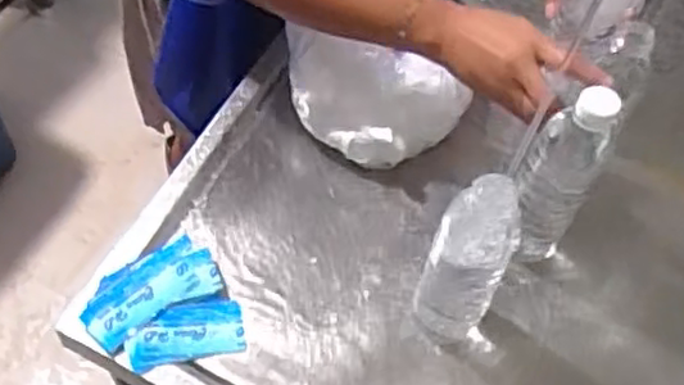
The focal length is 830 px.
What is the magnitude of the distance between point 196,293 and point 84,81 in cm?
149.4

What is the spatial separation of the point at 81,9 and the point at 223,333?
1.491 m

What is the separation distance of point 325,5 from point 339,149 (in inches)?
5.97

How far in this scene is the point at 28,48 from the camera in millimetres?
2064

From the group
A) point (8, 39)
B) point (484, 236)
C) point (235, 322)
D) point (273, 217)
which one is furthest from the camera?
point (8, 39)

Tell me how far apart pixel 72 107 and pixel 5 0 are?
30.6 centimetres

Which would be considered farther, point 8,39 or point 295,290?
point 8,39

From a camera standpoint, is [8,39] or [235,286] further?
[8,39]

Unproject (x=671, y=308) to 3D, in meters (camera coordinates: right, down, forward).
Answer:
(0.327, 0.117, 0.859)

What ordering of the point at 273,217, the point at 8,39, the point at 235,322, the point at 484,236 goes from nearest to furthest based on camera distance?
the point at 484,236 → the point at 235,322 → the point at 273,217 → the point at 8,39

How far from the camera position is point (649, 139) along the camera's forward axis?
96.3cm

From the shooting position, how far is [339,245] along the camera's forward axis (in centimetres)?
81.3

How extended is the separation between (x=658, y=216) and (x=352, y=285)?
12.99 inches

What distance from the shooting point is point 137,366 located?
71.0 cm

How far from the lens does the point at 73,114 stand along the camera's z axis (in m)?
2.136

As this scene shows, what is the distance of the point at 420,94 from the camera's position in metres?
0.870

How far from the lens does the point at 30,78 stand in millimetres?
2102

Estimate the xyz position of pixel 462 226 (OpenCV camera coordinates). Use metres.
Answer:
(0.090, 0.026, 0.640)

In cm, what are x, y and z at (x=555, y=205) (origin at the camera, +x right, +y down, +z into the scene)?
(18.6, 1.3, 75.4)

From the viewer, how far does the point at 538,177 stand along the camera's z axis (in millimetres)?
745

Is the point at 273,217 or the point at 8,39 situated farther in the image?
the point at 8,39

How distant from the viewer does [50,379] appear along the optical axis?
60.83 inches

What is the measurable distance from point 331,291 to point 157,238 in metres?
0.174
